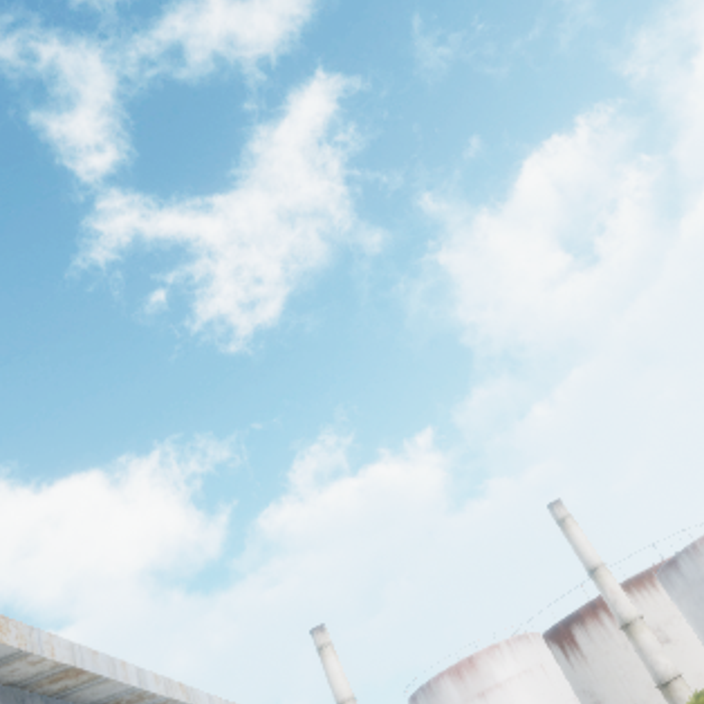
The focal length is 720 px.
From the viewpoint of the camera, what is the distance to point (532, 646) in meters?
60.6

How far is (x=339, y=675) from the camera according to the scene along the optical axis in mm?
62006

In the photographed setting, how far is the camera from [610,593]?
197 ft

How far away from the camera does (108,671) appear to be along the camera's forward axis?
528 cm

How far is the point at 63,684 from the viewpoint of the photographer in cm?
506

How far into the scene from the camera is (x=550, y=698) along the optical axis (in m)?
57.7
